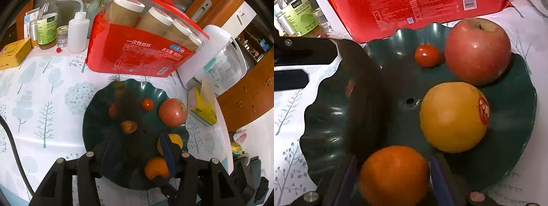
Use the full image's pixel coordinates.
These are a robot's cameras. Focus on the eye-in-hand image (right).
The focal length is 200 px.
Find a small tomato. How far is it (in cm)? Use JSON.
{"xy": [427, 55], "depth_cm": 22.0}
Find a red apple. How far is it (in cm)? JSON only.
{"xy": [478, 51], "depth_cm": 15.4}
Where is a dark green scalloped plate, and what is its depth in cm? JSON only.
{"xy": [517, 91], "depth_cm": 15.5}
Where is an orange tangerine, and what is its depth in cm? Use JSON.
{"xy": [394, 179], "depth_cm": 10.1}
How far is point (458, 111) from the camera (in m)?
0.128
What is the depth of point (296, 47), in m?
0.106
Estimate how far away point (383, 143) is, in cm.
18.3
